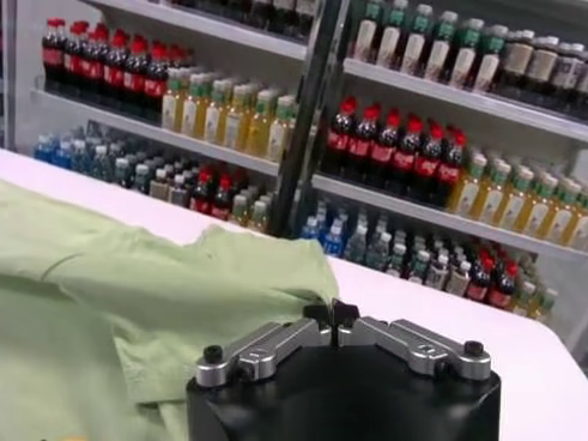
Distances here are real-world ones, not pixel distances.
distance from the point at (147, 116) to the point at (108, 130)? Estimated: 0.354 metres.
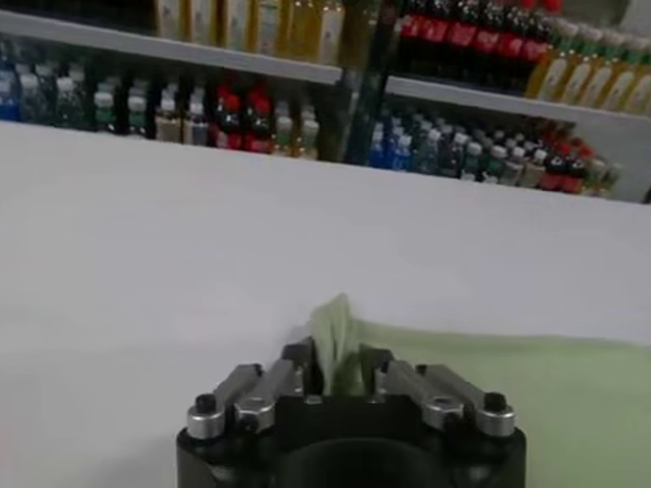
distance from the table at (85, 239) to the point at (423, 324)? Estimated: 0.213 metres.
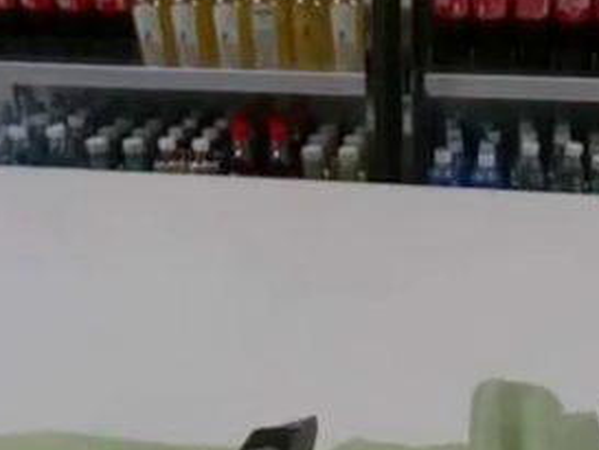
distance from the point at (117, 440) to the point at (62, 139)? Estimated: 1.262 metres.
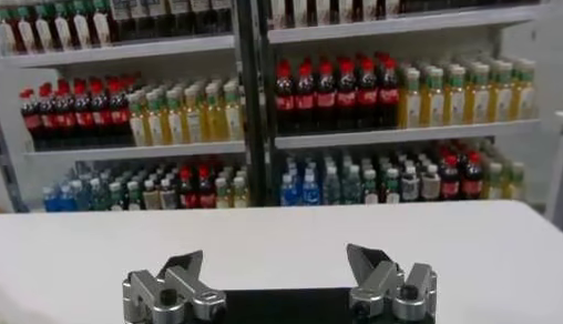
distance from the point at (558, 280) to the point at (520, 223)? Estimated: 0.121 metres.
